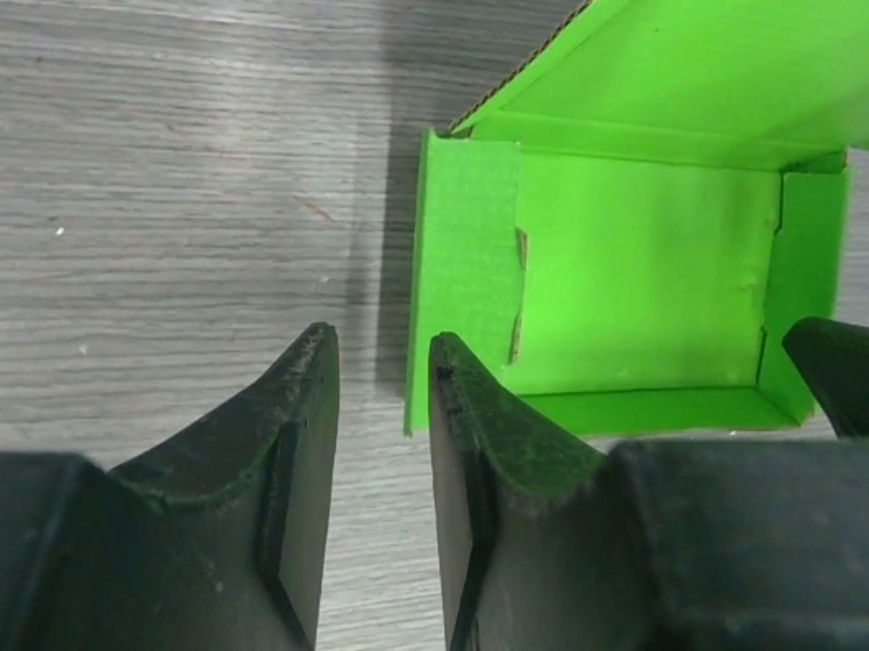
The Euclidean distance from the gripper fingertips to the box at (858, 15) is eleven centimetres.
